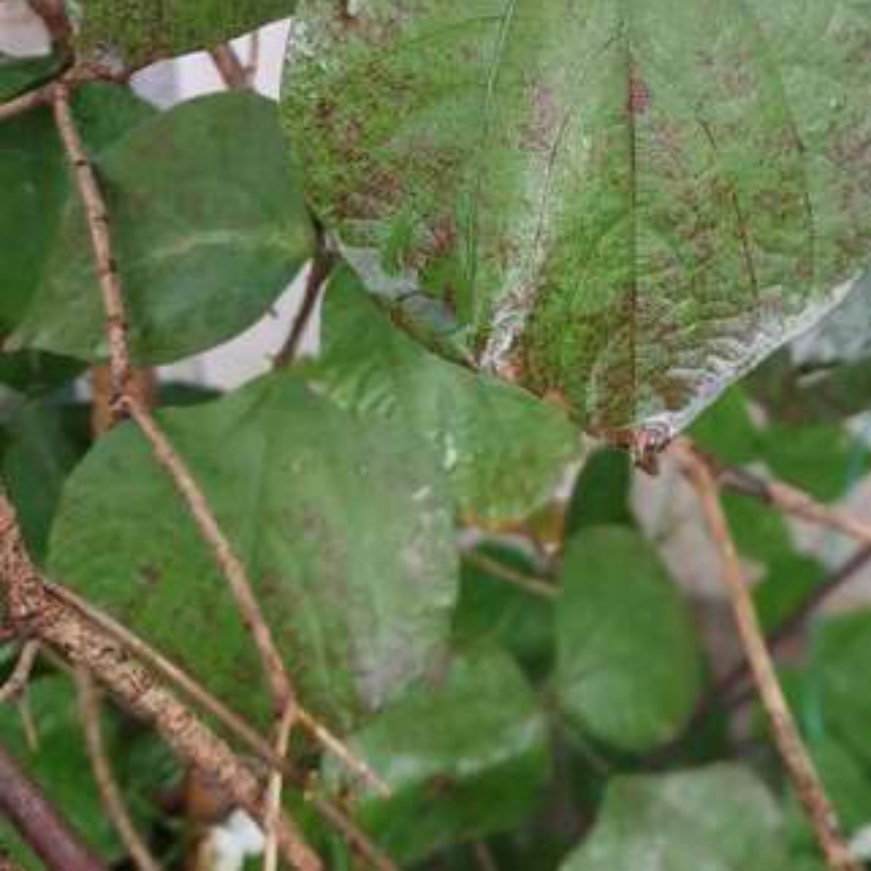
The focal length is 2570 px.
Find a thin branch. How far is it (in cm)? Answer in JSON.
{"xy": [145, 413], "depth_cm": 46.1}
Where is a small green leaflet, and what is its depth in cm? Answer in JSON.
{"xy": [603, 115], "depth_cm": 38.2}
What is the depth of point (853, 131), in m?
0.387
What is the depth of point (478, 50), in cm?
38.6
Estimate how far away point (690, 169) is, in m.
0.383
